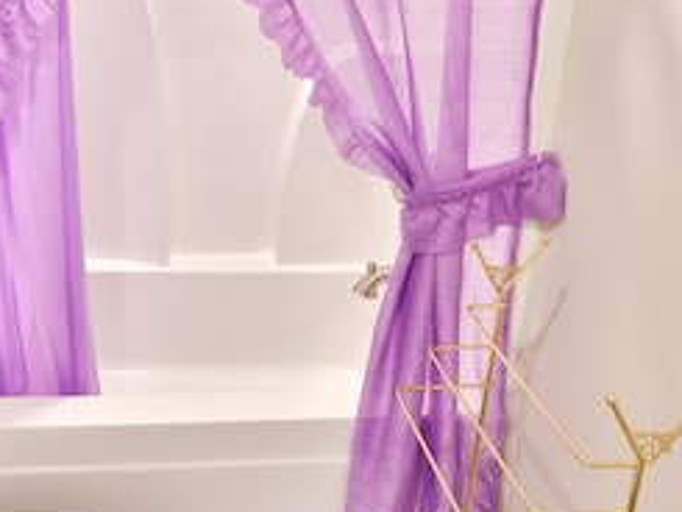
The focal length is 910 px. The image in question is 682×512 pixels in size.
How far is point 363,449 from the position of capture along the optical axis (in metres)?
1.98

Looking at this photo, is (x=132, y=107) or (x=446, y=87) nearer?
(x=446, y=87)

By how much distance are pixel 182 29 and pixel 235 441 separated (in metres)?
1.12

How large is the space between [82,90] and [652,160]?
1477 millimetres

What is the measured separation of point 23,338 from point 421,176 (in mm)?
873

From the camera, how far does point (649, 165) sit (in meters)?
1.54

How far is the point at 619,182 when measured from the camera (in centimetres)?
162

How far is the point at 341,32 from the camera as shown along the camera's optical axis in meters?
1.63

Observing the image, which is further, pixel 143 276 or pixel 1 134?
pixel 143 276

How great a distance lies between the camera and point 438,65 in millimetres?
1704

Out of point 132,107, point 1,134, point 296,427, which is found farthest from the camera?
point 132,107

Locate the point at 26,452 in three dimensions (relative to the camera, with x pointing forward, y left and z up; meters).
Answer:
(1.81, 0.64, -0.40)

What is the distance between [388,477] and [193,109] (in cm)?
110

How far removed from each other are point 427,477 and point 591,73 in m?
0.90

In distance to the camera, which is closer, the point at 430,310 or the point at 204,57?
the point at 430,310

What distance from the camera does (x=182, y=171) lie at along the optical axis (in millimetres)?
2533

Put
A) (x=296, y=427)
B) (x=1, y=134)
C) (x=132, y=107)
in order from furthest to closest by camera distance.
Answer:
(x=132, y=107) > (x=296, y=427) > (x=1, y=134)

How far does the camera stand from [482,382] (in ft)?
6.33

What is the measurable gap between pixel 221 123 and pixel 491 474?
3.66 ft

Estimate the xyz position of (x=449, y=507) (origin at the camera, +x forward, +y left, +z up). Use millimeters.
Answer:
(2081, -207, -518)

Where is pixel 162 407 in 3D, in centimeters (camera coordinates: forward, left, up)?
(190, 37, -31)

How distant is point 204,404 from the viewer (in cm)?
193

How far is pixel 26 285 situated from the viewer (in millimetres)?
1798
